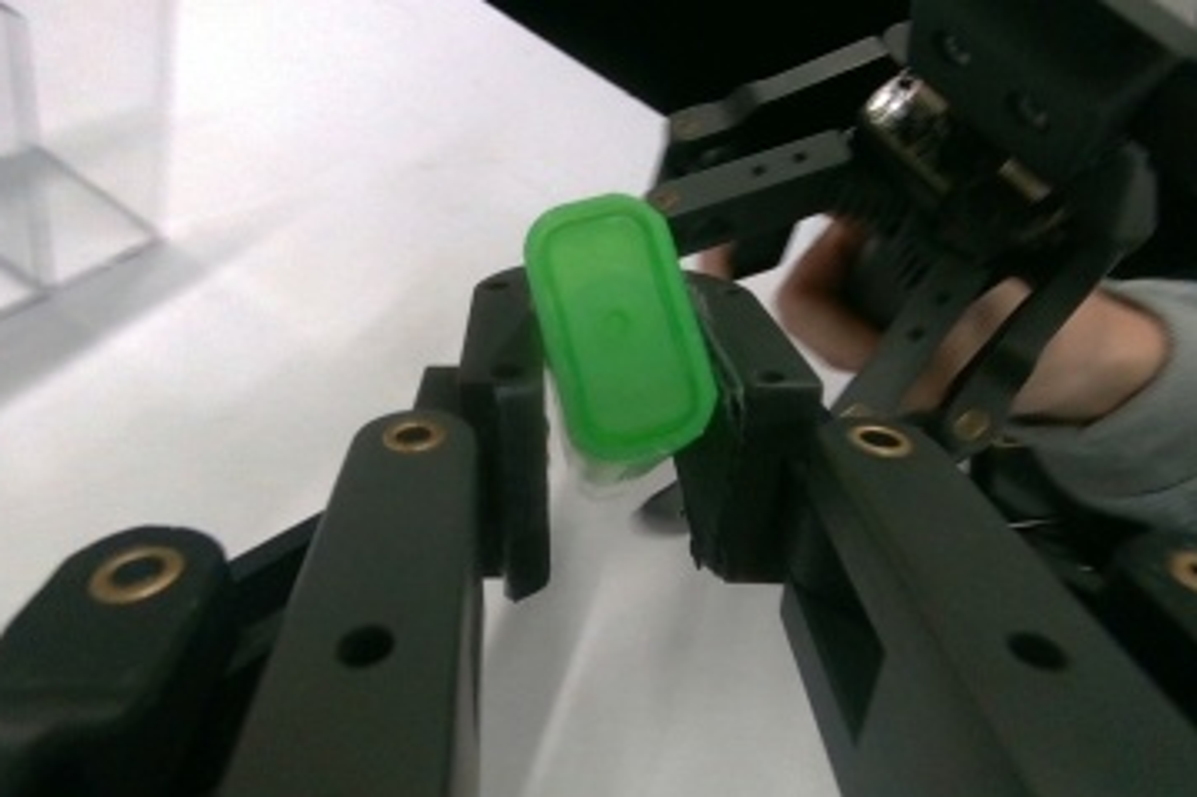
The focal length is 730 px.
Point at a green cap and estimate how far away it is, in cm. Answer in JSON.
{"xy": [618, 328], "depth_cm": 8.7}
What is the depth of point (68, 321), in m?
0.198
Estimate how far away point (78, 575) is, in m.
0.061
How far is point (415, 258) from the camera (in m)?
0.276
